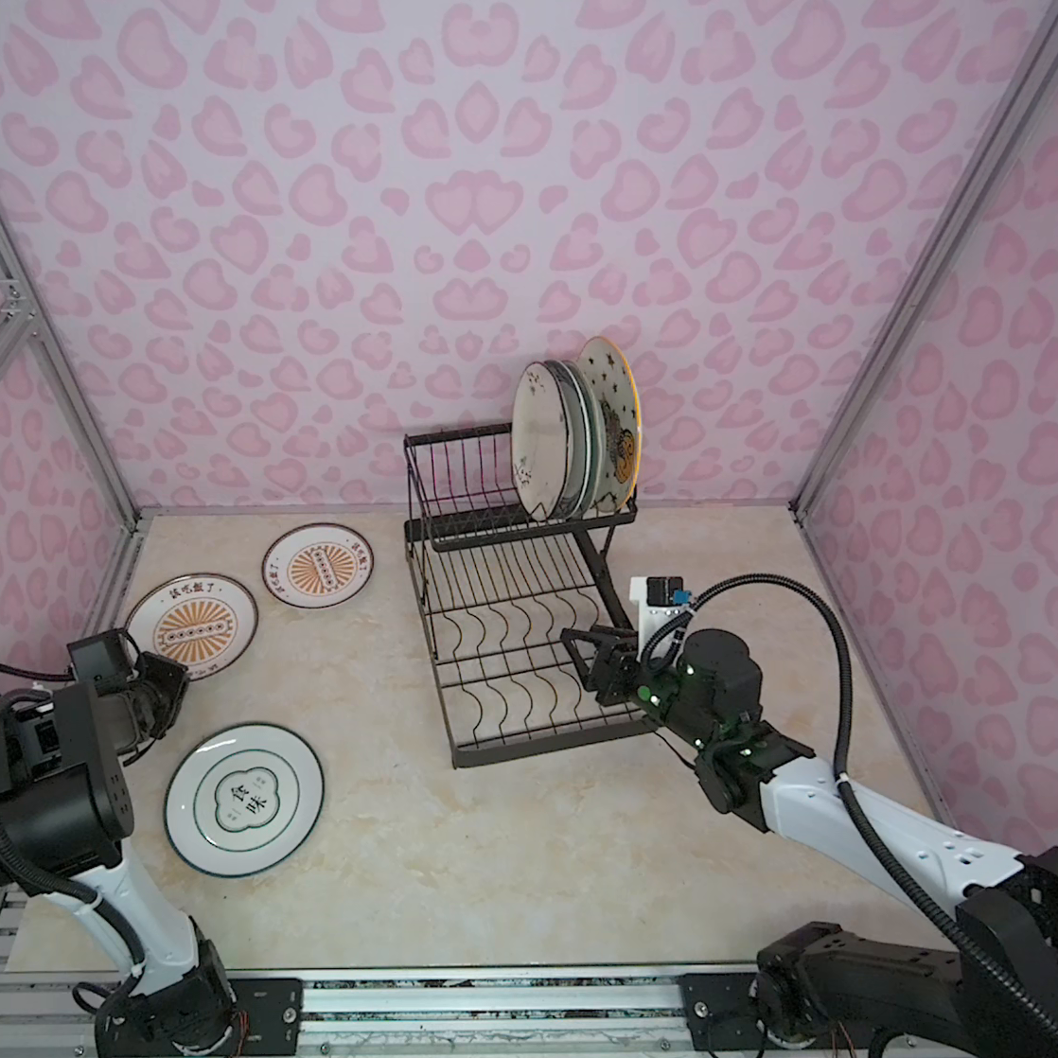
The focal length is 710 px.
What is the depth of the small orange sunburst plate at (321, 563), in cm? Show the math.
Edge pixels: (265, 563), (377, 563)
Real size ≈ 18.0 cm
Size in pixels = 377 − 265 = 112 px
Depth = focal length × real size / size in pixels = 710 × 18.0 / 112 = 114.1 cm
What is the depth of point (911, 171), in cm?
85.5
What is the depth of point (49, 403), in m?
1.042
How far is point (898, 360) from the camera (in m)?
1.008
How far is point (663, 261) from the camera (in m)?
0.942
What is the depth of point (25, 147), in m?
0.829
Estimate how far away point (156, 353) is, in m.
1.035
